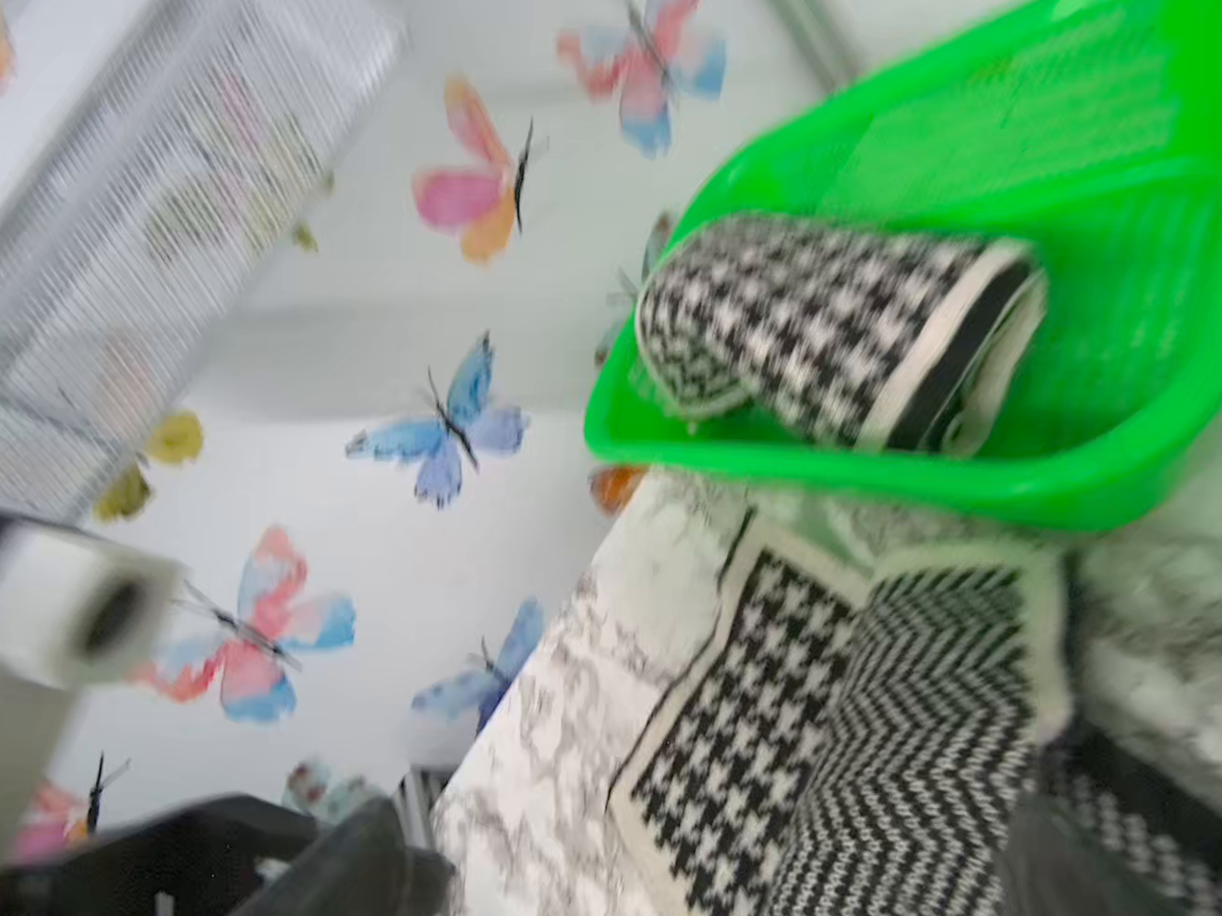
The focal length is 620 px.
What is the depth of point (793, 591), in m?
0.369
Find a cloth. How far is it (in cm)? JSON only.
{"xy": [870, 334], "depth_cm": 29.7}
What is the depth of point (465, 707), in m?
0.594
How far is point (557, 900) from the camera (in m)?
0.382
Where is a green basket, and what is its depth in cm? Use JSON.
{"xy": [1092, 130], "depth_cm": 33.3}
